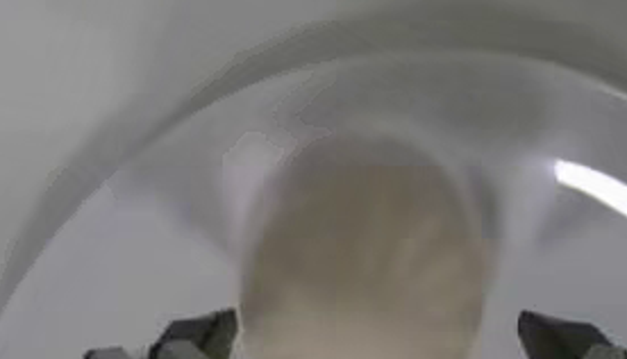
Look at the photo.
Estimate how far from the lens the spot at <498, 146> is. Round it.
25 centimetres
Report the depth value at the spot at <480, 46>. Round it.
27 centimetres
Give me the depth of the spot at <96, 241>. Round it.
25 centimetres
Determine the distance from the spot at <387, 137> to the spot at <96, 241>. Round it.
10 centimetres
